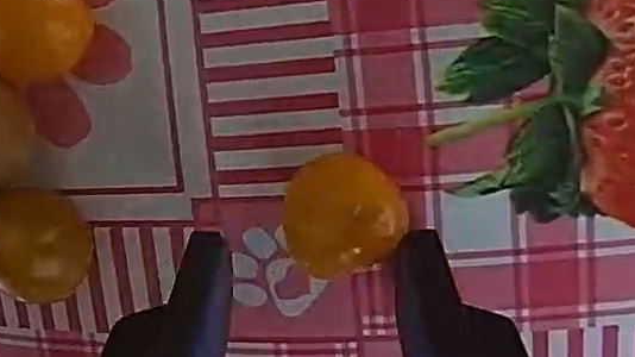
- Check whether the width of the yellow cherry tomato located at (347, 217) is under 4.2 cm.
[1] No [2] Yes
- 2
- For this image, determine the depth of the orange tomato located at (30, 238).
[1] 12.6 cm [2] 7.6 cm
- 1
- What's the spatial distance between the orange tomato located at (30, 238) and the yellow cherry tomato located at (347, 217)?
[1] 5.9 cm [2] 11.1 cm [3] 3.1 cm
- 1
